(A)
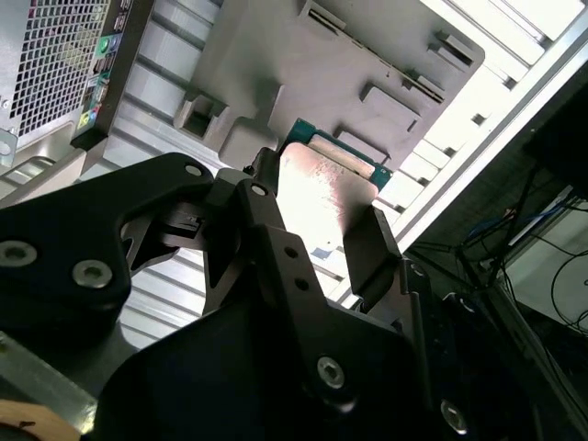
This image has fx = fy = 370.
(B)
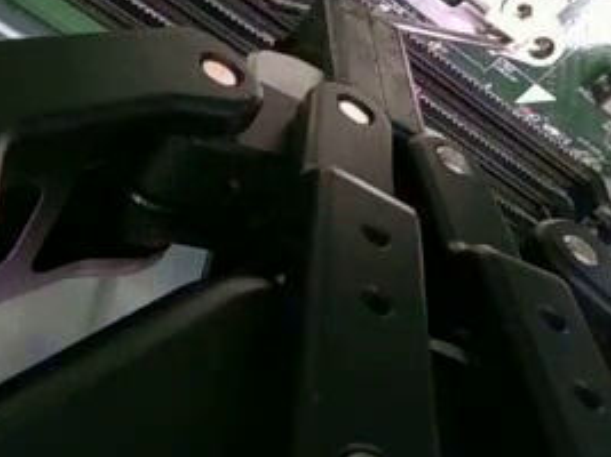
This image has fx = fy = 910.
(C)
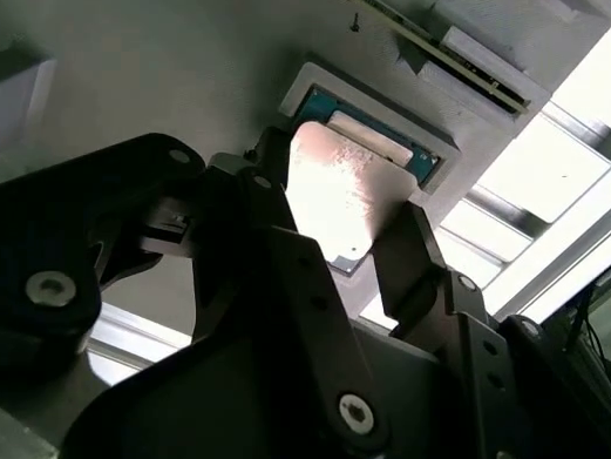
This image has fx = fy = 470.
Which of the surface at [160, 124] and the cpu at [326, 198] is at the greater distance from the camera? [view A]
The surface at [160, 124].
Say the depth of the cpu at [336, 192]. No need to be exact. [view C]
15 cm.
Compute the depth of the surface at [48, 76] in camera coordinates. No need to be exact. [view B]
10 cm.
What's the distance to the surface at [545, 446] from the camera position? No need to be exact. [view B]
8 cm.
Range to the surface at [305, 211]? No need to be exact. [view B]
10 cm.
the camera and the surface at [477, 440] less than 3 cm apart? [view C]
No.
